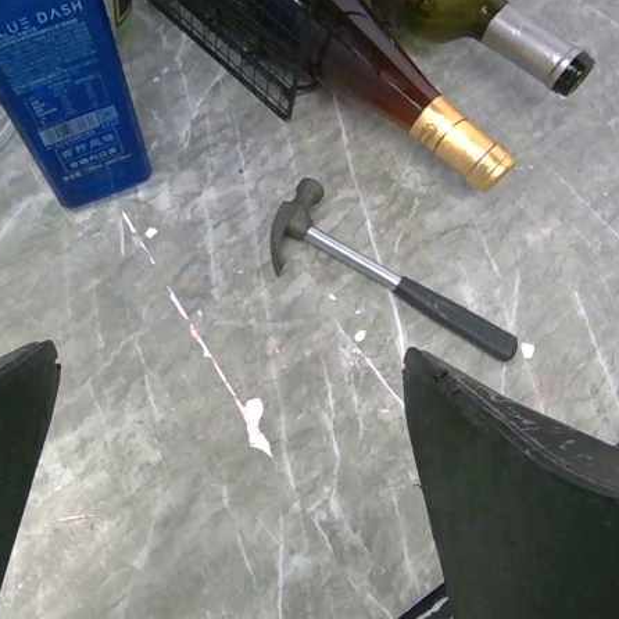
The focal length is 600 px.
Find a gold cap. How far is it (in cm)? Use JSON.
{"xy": [444, 132], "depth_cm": 36.7}
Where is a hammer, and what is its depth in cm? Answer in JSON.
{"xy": [293, 226], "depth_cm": 37.1}
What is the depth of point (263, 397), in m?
0.340
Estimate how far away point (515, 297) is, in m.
0.384
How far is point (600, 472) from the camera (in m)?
0.077
